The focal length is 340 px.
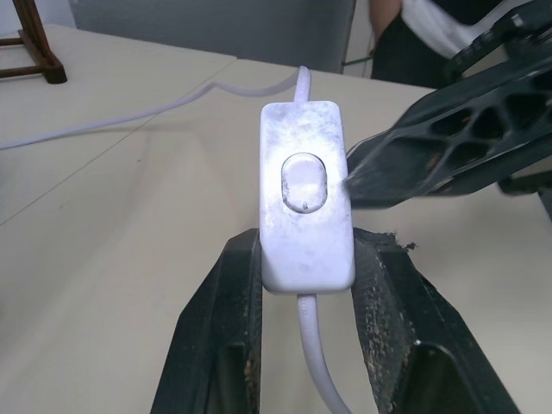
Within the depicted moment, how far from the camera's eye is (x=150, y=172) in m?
0.303

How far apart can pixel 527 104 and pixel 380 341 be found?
70 millimetres

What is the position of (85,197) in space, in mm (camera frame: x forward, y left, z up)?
(273, 154, 9)

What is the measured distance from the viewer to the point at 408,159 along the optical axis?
0.086 metres

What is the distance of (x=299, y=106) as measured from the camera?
0.341ft

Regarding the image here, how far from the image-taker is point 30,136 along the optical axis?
338 millimetres

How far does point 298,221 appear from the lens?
91 millimetres

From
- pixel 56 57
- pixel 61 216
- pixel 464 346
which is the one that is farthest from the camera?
pixel 56 57

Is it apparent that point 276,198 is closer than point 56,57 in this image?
Yes

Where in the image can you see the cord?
(154, 111)

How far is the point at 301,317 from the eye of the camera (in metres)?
0.091

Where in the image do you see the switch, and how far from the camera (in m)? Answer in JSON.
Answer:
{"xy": [307, 194], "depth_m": 0.093}

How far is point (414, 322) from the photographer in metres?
0.062

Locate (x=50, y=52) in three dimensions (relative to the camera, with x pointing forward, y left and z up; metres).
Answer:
(0.474, 0.319, 0.221)

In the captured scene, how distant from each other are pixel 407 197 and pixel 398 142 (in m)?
0.015

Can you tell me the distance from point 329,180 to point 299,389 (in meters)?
0.080

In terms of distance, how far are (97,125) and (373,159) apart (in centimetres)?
35.5

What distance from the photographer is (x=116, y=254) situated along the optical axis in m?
0.228

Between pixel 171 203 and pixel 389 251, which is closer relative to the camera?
pixel 389 251
